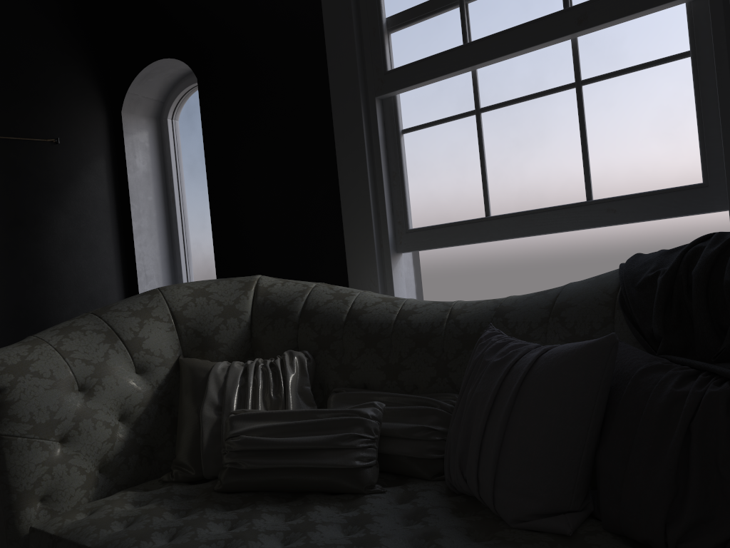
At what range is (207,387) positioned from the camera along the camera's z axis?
222 centimetres

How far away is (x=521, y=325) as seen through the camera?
1955mm

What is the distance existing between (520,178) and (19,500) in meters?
2.12

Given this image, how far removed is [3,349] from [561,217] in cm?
207

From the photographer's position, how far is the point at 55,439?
2.05 meters

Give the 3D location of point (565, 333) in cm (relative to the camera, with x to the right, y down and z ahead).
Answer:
(58, 14, 183)

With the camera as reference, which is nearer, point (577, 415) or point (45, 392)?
point (577, 415)

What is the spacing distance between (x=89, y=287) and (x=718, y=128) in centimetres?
366

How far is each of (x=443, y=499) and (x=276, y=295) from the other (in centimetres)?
116

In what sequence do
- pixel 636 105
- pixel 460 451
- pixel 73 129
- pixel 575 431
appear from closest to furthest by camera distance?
pixel 575 431, pixel 460 451, pixel 636 105, pixel 73 129

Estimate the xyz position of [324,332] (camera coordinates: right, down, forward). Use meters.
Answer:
(-0.15, 0.17, 2.38)

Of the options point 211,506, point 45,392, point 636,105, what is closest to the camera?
point 211,506

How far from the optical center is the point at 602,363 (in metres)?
1.45

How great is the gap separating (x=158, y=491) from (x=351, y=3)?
223cm

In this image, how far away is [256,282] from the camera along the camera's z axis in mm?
2622

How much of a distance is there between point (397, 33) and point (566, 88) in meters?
0.83

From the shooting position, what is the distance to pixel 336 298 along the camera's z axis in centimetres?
248

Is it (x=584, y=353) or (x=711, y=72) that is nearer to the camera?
(x=584, y=353)

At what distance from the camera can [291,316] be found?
8.11 ft

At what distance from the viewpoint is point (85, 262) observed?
414cm

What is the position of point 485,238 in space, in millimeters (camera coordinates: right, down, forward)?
(509, -202, 2661)

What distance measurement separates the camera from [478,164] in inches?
106

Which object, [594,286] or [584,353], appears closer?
[584,353]
